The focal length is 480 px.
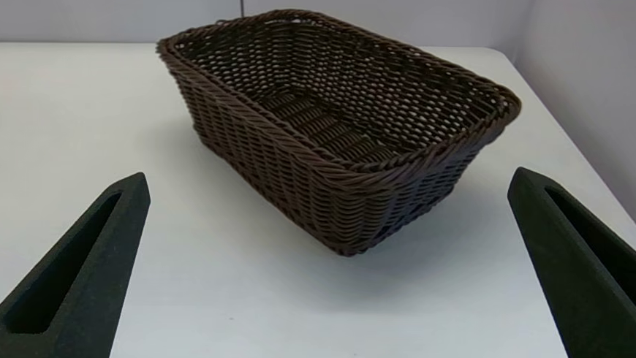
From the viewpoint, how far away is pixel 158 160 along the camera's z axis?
0.51 meters

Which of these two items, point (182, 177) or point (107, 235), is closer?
point (107, 235)

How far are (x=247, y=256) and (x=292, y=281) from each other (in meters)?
0.05

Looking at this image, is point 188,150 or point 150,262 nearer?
point 150,262

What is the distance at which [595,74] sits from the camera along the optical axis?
0.66 meters

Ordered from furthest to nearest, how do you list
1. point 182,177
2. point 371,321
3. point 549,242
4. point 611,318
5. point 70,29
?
point 70,29
point 182,177
point 371,321
point 549,242
point 611,318

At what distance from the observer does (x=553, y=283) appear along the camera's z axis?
11.5 centimetres

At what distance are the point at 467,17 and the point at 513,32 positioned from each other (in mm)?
86

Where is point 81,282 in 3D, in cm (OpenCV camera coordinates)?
(-4.5, 1.9, 8.2)

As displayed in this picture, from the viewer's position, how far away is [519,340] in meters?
0.38

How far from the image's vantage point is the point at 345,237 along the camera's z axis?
1.325ft

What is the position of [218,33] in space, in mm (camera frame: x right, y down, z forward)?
(-118, -171, 556)

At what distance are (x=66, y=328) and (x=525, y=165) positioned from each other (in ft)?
1.97

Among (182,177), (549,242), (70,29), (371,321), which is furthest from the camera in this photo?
(70,29)

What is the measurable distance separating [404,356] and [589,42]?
535 millimetres

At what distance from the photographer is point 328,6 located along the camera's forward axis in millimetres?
780

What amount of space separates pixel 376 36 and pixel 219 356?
0.39 m

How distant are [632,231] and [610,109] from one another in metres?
0.19

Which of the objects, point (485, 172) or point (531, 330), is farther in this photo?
point (485, 172)

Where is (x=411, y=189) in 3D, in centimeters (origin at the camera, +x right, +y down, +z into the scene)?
(7.2, 0.9, 38.8)

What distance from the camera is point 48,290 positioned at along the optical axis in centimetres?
8.4

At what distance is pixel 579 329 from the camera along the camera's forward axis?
0.340 feet

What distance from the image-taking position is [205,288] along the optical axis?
37.4 cm
